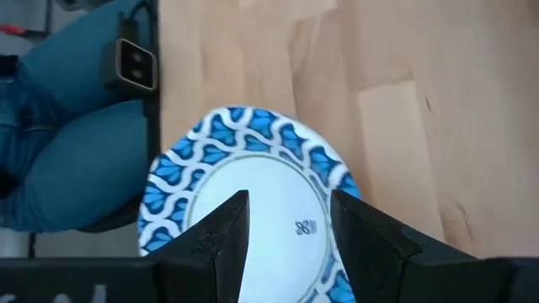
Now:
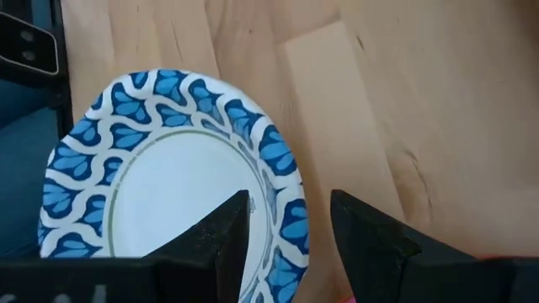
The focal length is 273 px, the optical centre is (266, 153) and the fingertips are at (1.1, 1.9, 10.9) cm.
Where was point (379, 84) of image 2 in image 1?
[440, 144]
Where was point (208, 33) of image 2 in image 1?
[289, 72]
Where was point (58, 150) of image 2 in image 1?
[161, 160]
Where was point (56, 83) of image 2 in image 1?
[150, 95]
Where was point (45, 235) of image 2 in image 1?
[143, 226]
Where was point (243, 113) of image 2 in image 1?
[325, 158]
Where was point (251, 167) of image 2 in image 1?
[318, 197]
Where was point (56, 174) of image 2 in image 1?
[156, 179]
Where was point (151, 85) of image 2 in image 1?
[246, 121]
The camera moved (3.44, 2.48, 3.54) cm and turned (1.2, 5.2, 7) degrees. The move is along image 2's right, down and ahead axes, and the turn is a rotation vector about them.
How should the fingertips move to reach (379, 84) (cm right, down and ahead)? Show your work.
In image 1: (440, 144)
Lens distortion: small
Corrected for the turn = (440, 144) rotated by (-1.2, -5.2, -7) degrees = (405, 131)
Disparity in y = 131 - 84 = 47 px
Pixels from centre = 131 - 153 = -22 px
Depth = (focal length * move down - pixels from centre * move ahead) / disparity = (273 * 2.48 - (-22) * 3.54) / 47 = (677.04 - (-77.88)) / 47 = 754.92 / 47 = 16.1 cm
Right of the camera = (x - centre x) * depth / focal length = (379 - 266) * 16.1 / 273 = 6.7 cm
Down from the camera = (y - centre y) * depth / focal length = (84 - 153) * 16.1 / 273 = -4.1 cm
Offset = (right, down, depth) - fingertips = (6.7, -4.1, 16.1) - (1.1, 1.9, 10.9) = (5.6, -6.0, 5.2) cm
Would the fingertips close on that exact spot? no
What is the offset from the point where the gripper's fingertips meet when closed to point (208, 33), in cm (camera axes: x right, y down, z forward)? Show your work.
In image 1: (289, 72)
Lens distortion: small
Corrected for the turn = (289, 72) rotated by (-1.2, -5.2, -7) degrees = (255, 78)
Disparity in x = 255 - 208 = 47 px
Pixels from centre = 255 - 266 = -11 px
Depth = (focal length * move right - pixels from centre * move ahead) / disparity = (273 * 3.44 - (-11) * 3.54) / 47 = (939.12 - (-38.94)) / 47 = 978.06 / 47 = 20.8 cm
Right of the camera ~ -4.5 cm
Down from the camera ~ -9.3 cm
Offset = (right, down, depth) - fingertips = (-4.5, -9.3, 20.8) - (1.1, 1.9, 10.9) = (-5.6, -11.2, 9.9) cm
Would the fingertips close on that exact spot? no
